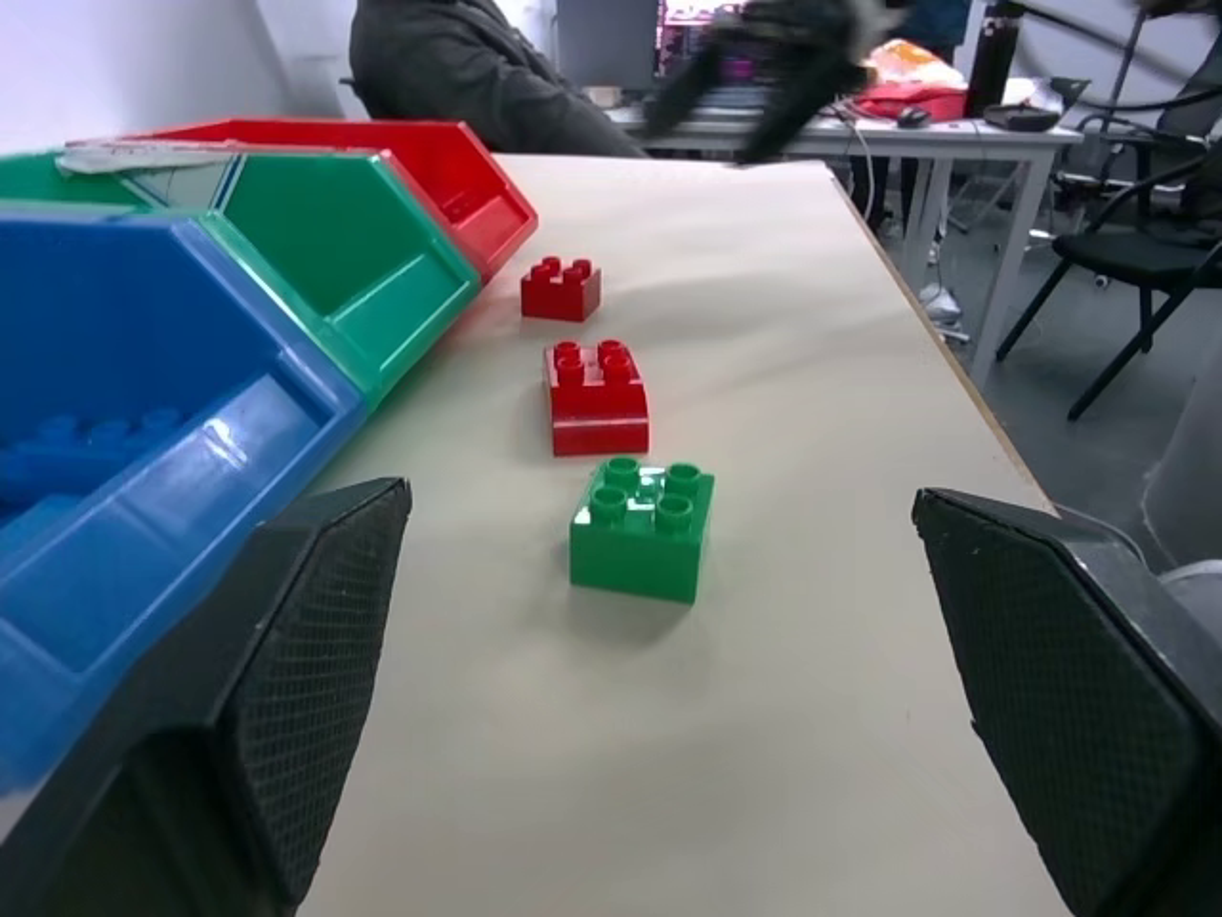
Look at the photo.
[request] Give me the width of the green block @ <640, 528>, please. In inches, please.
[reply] 1.3 in
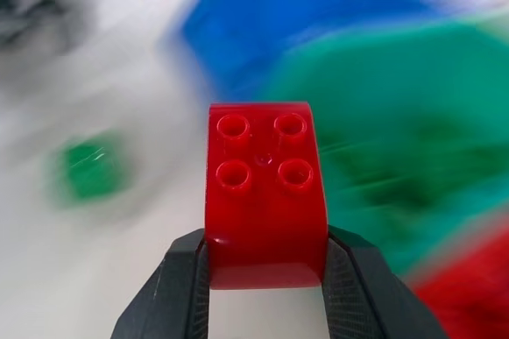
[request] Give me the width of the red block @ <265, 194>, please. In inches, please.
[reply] 1.2 in
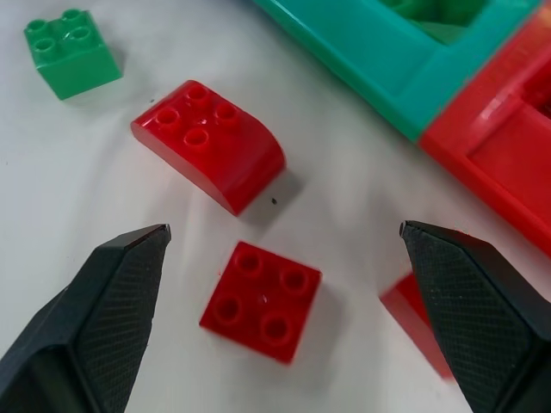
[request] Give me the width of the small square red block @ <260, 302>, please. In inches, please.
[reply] 1.2 in
